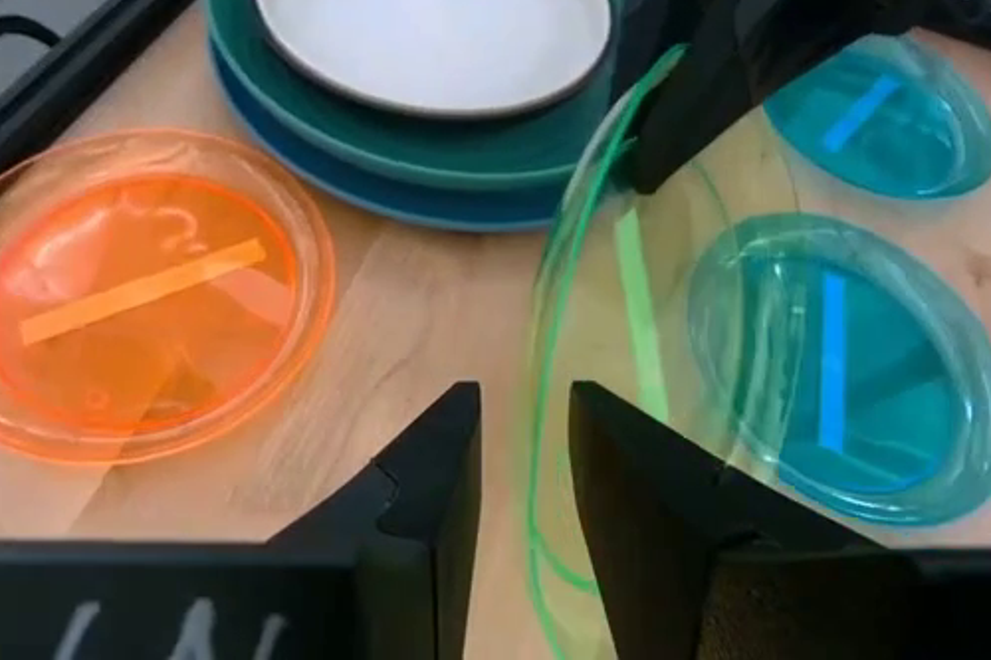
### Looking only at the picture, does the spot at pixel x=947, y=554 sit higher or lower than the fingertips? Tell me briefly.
The spot at pixel x=947, y=554 is lower in the picture.

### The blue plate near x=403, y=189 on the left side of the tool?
Yep

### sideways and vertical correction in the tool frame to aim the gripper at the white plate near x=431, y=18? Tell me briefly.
Go 0.031 meters to the left and 0.085 meters up.

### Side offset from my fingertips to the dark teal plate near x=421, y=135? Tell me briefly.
Just about 0.032 meters to the left.

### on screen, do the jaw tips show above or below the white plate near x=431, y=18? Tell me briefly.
The jaw tips appear below the white plate near x=431, y=18 in the camera image.

